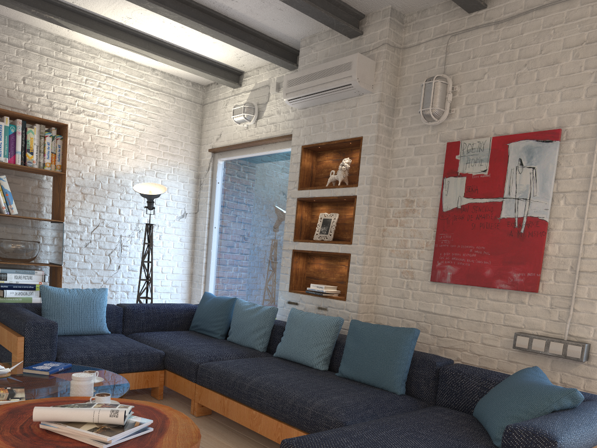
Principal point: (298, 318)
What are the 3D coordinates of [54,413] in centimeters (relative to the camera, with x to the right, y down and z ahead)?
(-89, 35, 186)

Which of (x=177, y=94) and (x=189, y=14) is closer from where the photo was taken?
(x=189, y=14)

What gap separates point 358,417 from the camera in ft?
8.78

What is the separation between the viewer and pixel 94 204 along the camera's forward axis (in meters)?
5.15

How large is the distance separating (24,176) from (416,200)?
140 inches

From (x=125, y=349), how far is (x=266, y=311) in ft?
3.69

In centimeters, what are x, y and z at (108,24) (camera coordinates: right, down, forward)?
(-161, -250, 432)

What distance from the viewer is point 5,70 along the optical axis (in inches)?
176

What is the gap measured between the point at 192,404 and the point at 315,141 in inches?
92.1

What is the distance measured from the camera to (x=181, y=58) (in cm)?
482

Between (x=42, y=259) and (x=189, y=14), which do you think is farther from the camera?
(x=42, y=259)

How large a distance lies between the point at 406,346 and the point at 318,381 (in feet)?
1.94

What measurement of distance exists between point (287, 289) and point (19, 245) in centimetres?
234

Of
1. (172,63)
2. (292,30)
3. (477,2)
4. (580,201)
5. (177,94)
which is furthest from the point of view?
(177,94)

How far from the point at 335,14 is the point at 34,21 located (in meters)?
2.74

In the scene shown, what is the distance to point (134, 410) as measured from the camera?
7.44 ft

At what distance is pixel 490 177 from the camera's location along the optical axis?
10.6 feet

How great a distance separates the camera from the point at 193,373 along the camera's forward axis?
143 inches

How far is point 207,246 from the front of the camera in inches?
229

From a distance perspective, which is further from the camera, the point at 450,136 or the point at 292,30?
the point at 292,30

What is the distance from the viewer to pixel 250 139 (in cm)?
514

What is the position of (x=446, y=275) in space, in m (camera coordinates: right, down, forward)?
(1.01, -0.30, 3.48)

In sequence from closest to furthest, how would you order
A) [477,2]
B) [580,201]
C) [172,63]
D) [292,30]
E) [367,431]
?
1. [367,431]
2. [580,201]
3. [477,2]
4. [292,30]
5. [172,63]
